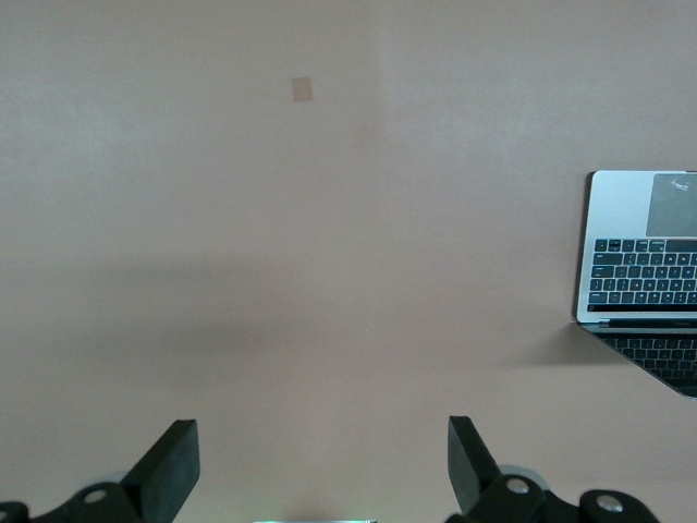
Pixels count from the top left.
**Question:** What's the depth to the spot at pixel <52, 498>? Round it.
**Answer:** 25 inches

**Question:** What's the distance from my viewpoint to the spot at pixel <465, 280>? Round it.
**Answer:** 23 inches

**Question:** Is the separation between the spot at pixel <443, 111> and the camera under 9 inches?
**Answer:** nope

**Question:** which one closer to camera, the spot at pixel <606, 121> or the spot at pixel <627, 490>?
**Answer:** the spot at pixel <606, 121>

